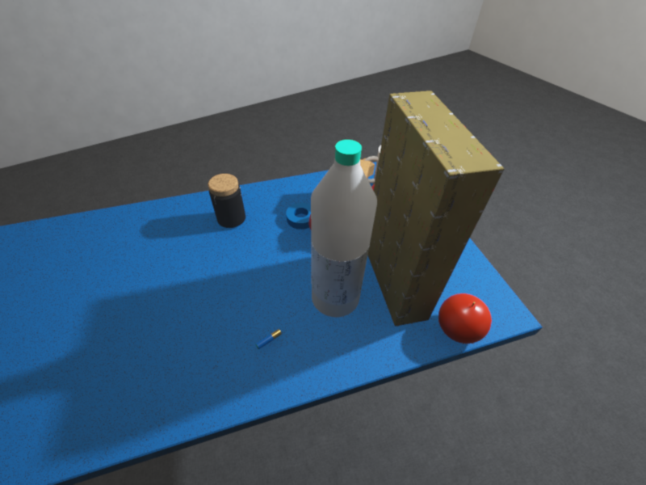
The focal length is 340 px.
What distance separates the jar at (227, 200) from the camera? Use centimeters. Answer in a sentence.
It's about 67.2 cm away.
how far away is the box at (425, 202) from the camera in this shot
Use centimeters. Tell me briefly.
Maybe 41.1 cm.
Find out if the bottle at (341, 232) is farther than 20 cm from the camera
yes
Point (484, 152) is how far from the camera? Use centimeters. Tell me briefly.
Approximately 37.7 cm.
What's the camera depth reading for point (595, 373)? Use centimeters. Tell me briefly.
142.2 cm from the camera.
